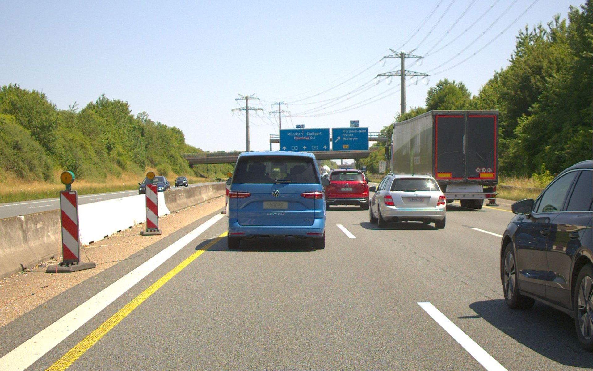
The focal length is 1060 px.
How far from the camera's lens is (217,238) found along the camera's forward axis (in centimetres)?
2331

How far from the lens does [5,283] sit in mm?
14306

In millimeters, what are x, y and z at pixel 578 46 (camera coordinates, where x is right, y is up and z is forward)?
(19761, 9336, 73793)

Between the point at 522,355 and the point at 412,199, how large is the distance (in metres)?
18.3

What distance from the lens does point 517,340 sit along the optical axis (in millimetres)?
9567

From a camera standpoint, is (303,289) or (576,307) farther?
(303,289)

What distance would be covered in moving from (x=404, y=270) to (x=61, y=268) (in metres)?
5.14

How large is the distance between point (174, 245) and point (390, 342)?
12385 millimetres

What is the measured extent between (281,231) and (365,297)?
699cm

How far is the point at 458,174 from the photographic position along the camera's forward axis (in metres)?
40.3

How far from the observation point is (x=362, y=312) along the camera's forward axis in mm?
11525

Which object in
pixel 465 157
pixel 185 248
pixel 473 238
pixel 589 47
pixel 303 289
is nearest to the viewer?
pixel 303 289

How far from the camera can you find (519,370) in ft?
26.5

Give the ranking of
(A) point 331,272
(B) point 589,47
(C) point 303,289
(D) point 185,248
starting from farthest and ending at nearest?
(B) point 589,47 → (D) point 185,248 → (A) point 331,272 → (C) point 303,289

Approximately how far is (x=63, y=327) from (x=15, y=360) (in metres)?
1.70

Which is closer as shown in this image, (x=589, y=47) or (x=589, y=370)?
(x=589, y=370)

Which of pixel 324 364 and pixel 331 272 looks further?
pixel 331 272

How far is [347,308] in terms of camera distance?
37.9 feet

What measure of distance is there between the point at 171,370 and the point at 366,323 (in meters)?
3.13

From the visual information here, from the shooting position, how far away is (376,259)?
1796cm

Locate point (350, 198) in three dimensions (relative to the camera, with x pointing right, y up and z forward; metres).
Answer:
(2.17, -0.65, 40.87)

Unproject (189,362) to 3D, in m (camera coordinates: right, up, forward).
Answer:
(-0.84, -1.43, 8.42)

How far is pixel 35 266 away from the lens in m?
16.1
